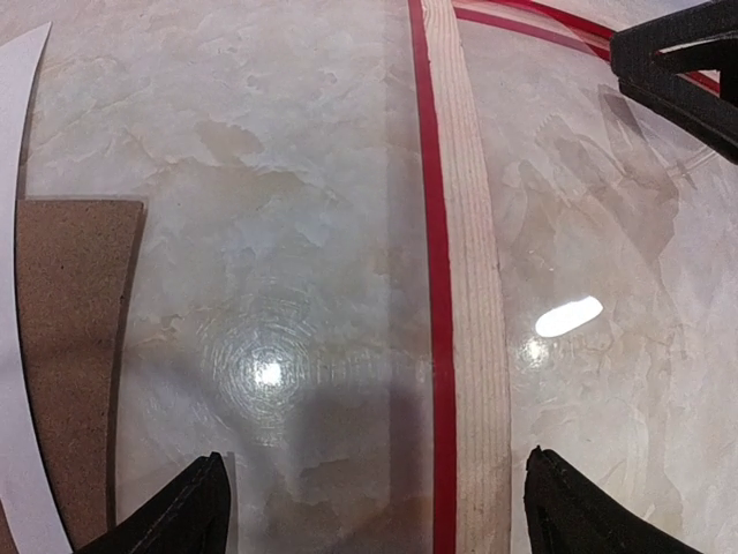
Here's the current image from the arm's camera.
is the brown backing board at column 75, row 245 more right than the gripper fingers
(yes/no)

No

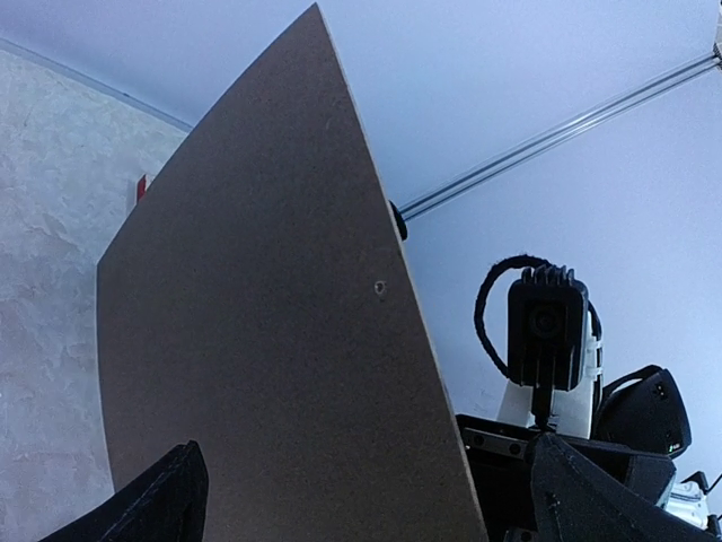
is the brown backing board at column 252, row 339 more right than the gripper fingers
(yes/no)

No

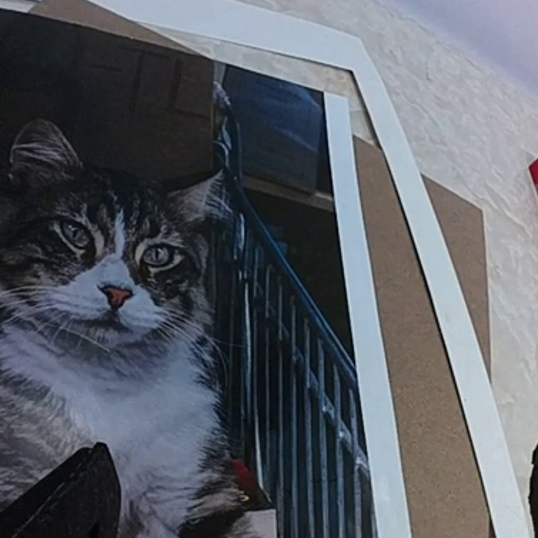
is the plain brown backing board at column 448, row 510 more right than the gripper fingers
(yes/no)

Yes

